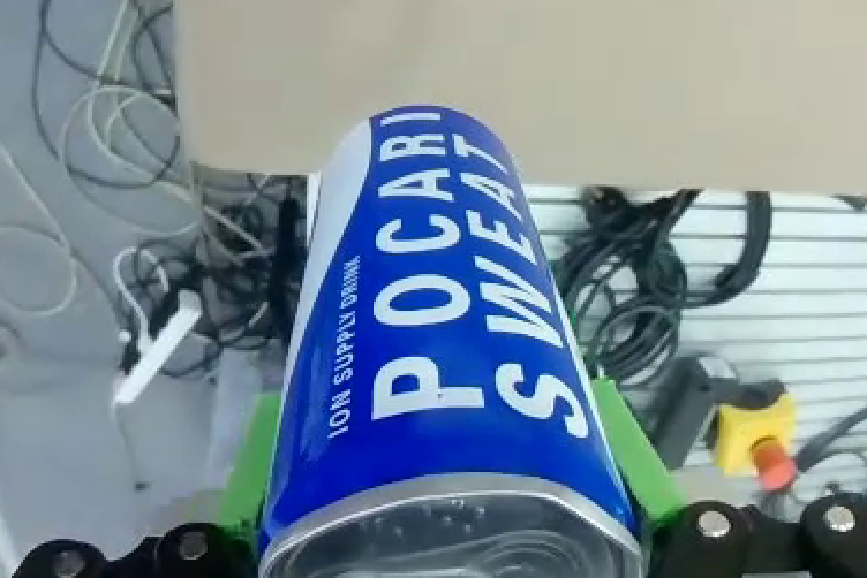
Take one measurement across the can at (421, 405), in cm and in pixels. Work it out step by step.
Real span ≈ 4.4 cm
Opposite edges: (284, 405), (593, 405)
Apparent span = 593 - 284 = 309 px
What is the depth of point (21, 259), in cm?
158.2
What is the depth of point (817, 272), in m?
0.725
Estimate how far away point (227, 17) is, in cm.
42.8
